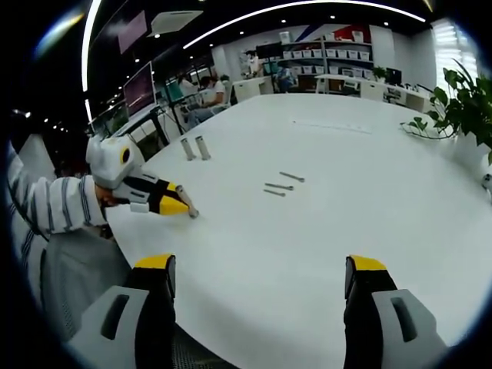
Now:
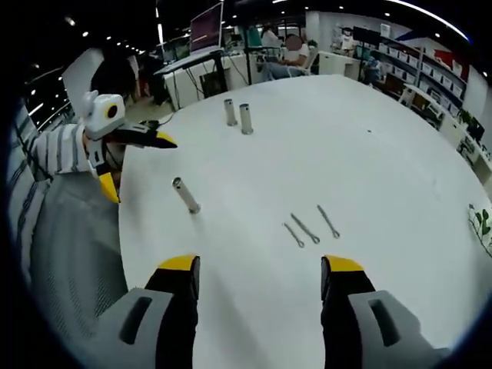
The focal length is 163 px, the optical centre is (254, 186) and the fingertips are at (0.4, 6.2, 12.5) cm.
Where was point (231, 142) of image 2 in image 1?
[197, 169]
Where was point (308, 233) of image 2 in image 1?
[282, 187]
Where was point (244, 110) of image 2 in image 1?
[200, 141]
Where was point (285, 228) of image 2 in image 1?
[265, 192]
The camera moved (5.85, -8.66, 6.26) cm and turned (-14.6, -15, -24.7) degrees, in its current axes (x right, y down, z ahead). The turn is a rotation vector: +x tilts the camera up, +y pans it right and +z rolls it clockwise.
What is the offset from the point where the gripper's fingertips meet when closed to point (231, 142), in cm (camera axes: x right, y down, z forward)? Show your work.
In image 1: (197, 169)
Lens distortion: small
Corrected for the turn = (197, 169) rotated by (14.6, 15, 24.7) degrees = (260, 114)
Disparity in x = 260 - 231 = 29 px
Pixels from centre = 260 - 254 = 6 px
Depth = (focal length × move right - pixels from centre × move ahead) / disparity = (163 × 5.85 - 6 × 6.26) / 29 = (953.55 - 37.56) / 29 = 915.99 / 29 = 31.6 cm
Right of the camera ≈ -4.5 cm
Down from the camera ≈ -8.8 cm
From the fingertips = (right, down, depth) - fingertips = (-4.5, -8.8, 31.6) - (0.4, 6.2, 12.5) = (-4.9, -15.0, 19.1) cm
Is that point where the fingertips would close? no
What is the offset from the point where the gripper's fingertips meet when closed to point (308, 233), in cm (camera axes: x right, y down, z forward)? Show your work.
In image 1: (282, 187)
Lens distortion: small
Corrected for the turn = (282, 187) rotated by (14.6, 15, 24.7) degrees = (335, 167)
Disparity in y = 167 - 233 = -66 px
Pixels from centre = 167 - 186 = -19 px
Depth = (focal length × move down - pixels from centre × move ahead) / disparity = (163 × (-8.66) - (-19) × 6.26) / (-66) = (-1411.58 - (-118.94)) / (-66) = -1292.64 / (-66) = 19.6 cm
Right of the camera ≈ 7.0 cm
Down from the camera ≈ 6.0 cm
From the fingertips = (right, down, depth) - fingertips = (7.0, 6.0, 19.6) - (0.4, 6.2, 12.5) = (6.6, -0.2, 7.1) cm
Is that point where the fingertips would close? no
